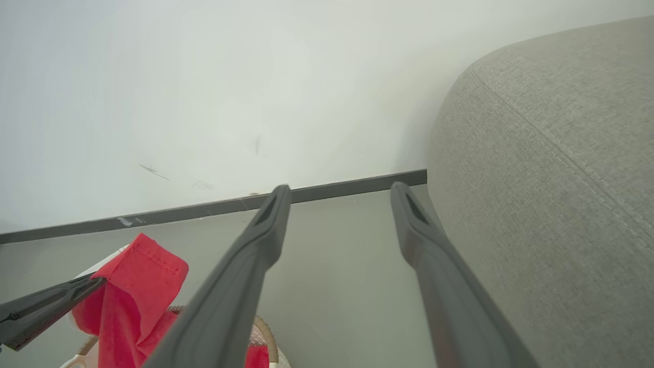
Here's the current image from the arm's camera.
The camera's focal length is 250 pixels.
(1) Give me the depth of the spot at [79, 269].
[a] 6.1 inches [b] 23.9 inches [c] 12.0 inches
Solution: b
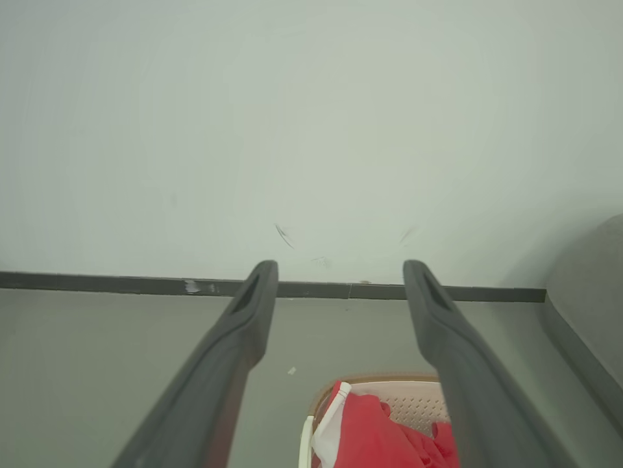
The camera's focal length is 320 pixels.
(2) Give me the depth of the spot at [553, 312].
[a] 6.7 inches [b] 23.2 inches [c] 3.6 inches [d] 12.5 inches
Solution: b
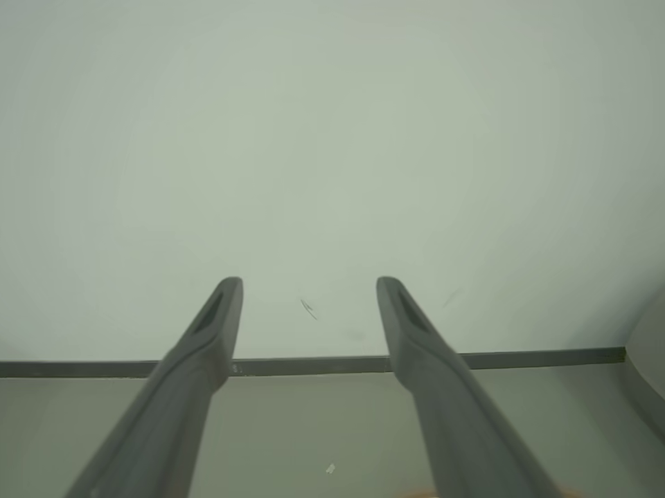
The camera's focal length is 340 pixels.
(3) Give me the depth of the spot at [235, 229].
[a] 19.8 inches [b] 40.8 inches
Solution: a
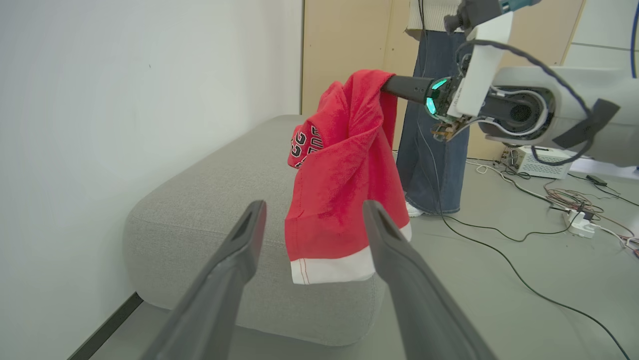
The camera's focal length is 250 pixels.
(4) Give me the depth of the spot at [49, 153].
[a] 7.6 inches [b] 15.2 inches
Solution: b
